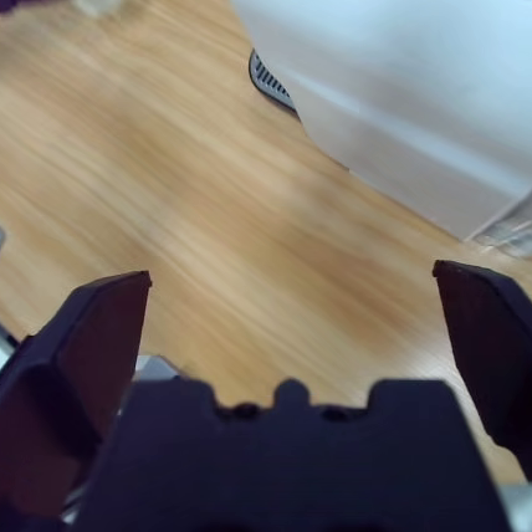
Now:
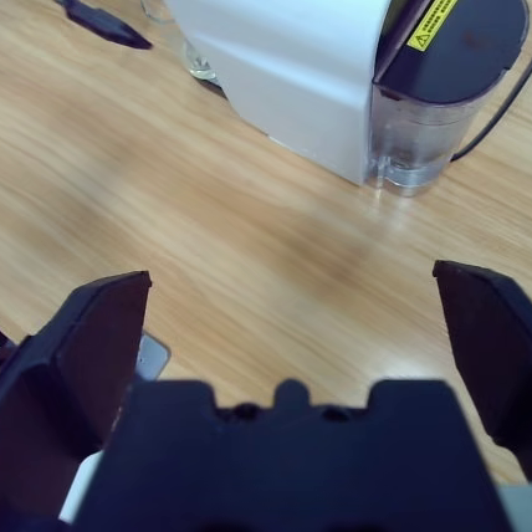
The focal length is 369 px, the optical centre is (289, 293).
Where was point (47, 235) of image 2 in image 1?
[94, 271]
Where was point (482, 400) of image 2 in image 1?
on the gripper
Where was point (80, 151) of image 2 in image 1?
[127, 175]
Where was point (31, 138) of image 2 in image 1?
[73, 157]
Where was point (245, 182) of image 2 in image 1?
[319, 225]
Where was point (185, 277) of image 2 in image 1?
[247, 333]
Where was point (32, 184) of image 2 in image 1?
[76, 211]
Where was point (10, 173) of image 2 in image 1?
[52, 196]
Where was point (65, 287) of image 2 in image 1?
hidden
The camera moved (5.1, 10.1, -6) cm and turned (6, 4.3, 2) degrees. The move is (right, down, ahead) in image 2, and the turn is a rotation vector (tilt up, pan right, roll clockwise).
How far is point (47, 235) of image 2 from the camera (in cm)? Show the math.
Same point in image 1: (94, 271)
Lens distortion: small
Without the rotation = (94, 271) rotated by (-6, -4.3, -2) degrees = (57, 317)
Shift in y = 317 − 235 = 82 px
Pixels from centre = 317 − 293 = 24 px
Depth = (focal length × move down − pixels from centre × move ahead) / shift = (369 × 10.1 − 24 × (-6)) / 82 = (3726.9 − (-144)) / 82 = 3870.9 / 82 = 47.2 cm
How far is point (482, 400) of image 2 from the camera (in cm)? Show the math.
Same point in image 1: it moves with the camera, so can't triangulate
Estimated depth ≈ 9.7 cm
